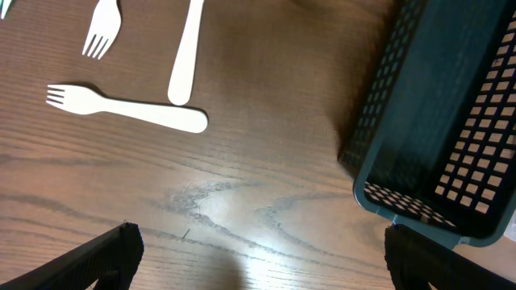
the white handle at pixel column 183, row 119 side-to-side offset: Left by 0.077 m.
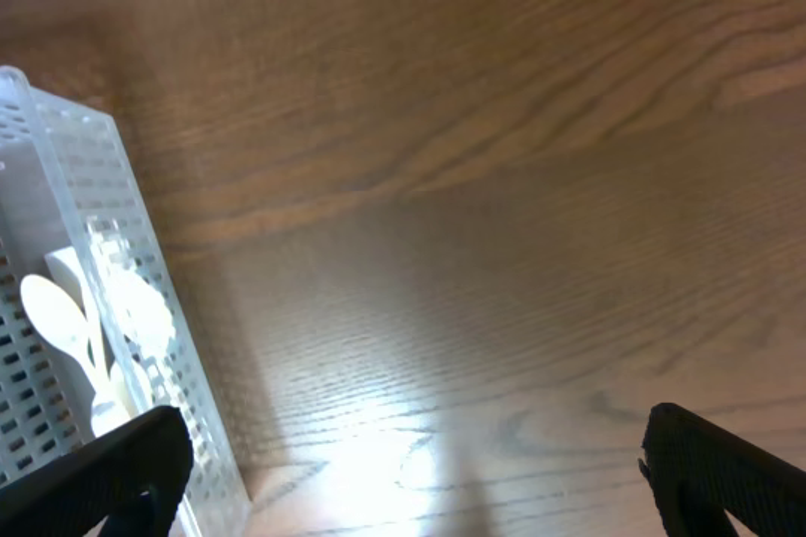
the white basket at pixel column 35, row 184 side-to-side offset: Left by 0.271 m.
